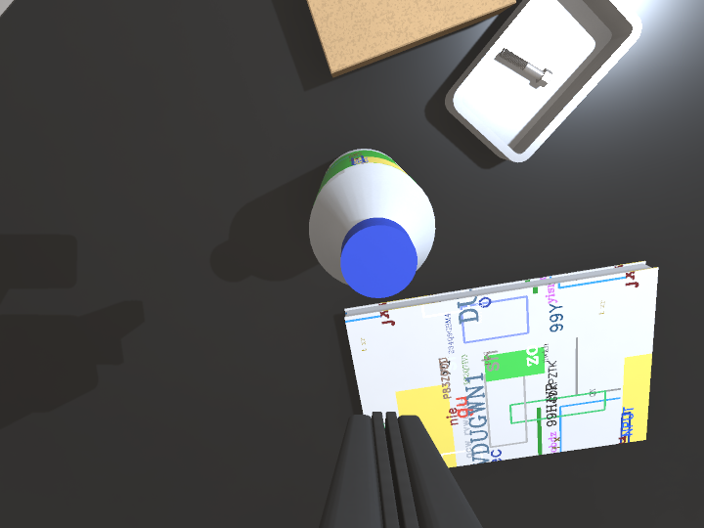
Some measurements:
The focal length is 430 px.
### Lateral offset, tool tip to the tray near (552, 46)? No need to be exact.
Right: 134mm

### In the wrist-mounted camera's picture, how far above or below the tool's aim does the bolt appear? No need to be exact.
Up: 93mm

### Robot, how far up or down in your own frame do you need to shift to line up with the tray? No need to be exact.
Up: 107mm

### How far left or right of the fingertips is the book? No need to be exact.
Right: 134mm

